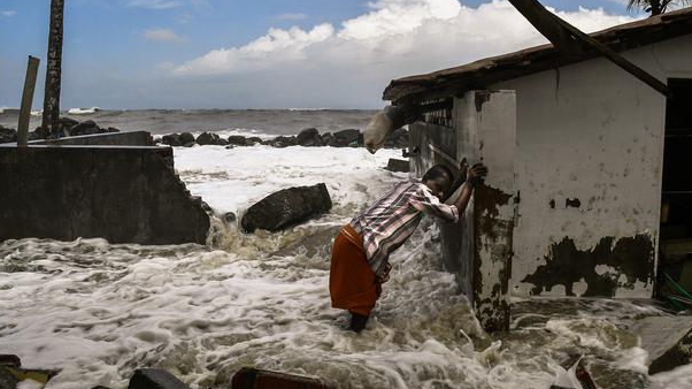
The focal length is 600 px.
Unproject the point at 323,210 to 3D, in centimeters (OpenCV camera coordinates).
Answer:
(-39, 27, 1033)

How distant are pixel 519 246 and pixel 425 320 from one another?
1.45 m

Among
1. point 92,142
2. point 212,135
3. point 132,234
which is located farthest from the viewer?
point 212,135

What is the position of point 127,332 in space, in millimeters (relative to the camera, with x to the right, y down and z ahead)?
(-2040, 1280, 5540)

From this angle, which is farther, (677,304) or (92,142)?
(92,142)

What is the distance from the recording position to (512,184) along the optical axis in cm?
527

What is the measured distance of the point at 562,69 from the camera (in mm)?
6106

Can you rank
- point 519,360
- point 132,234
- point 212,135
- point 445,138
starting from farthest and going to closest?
point 212,135
point 132,234
point 445,138
point 519,360

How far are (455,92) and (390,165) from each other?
9.02 meters

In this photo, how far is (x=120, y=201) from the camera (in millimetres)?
8477

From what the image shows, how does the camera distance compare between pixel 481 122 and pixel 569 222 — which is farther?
pixel 569 222

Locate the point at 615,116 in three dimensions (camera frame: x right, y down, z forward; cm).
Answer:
(278, -80, 617)

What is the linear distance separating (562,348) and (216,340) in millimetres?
3035

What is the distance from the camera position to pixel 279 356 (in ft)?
16.0

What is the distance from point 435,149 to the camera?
8.31 m

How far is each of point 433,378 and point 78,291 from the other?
4.40 metres

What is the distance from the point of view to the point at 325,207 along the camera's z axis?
10389 mm

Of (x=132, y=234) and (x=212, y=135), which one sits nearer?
(x=132, y=234)

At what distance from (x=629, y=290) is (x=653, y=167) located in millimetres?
1327

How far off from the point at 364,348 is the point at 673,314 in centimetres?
320

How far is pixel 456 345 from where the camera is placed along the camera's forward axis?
5.12 metres

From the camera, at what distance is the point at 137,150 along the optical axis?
840 centimetres

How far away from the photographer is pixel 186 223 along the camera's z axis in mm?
8590
